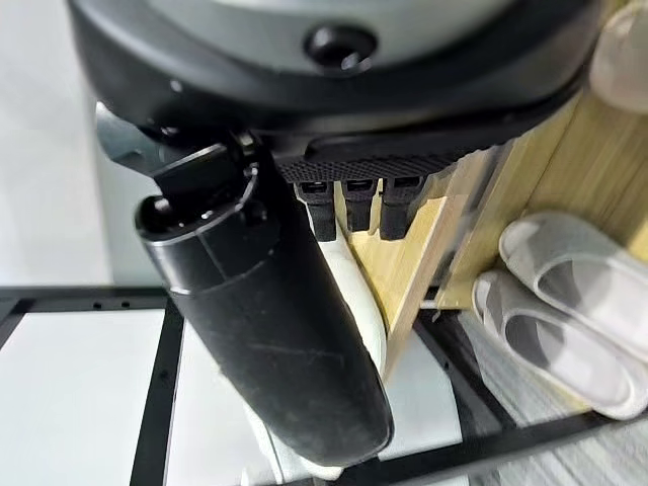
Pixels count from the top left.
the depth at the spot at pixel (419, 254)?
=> 0.169 metres
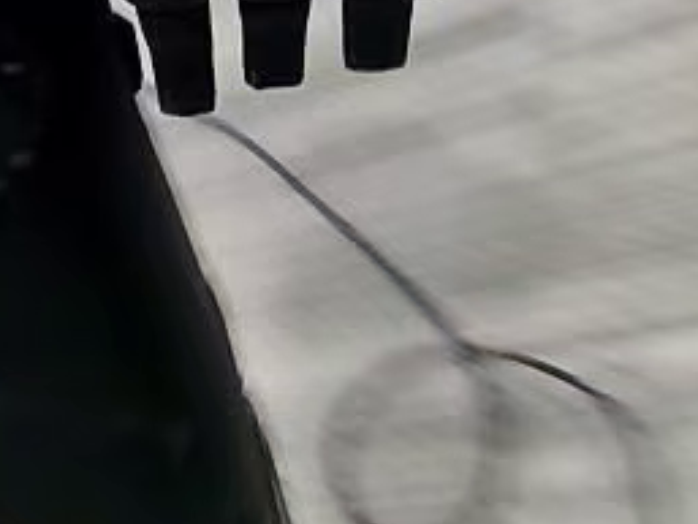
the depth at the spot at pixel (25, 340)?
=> 0.065 metres
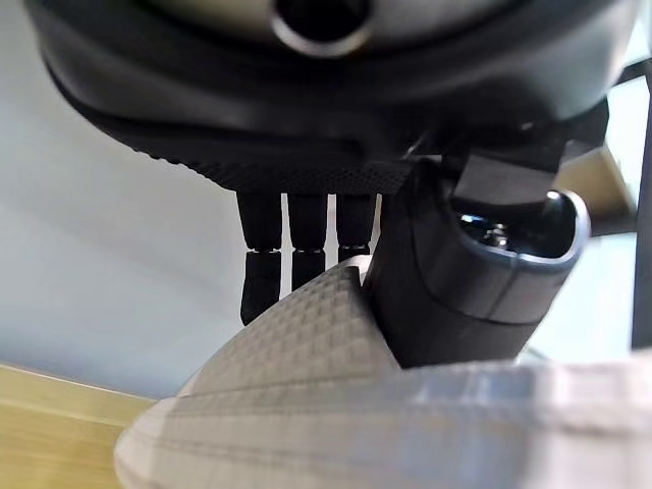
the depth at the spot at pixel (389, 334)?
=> 0.067 metres
